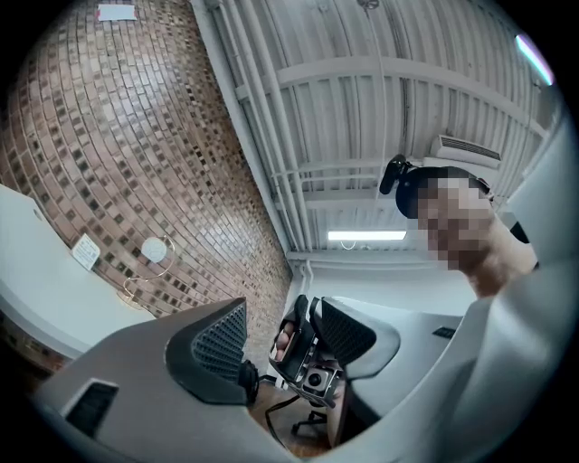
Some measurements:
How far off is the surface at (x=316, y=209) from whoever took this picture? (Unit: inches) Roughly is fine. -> 88in.
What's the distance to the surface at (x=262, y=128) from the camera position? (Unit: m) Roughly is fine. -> 1.36m.
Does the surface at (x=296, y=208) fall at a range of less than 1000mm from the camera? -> No.
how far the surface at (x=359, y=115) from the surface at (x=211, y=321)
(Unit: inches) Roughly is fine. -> 75in.
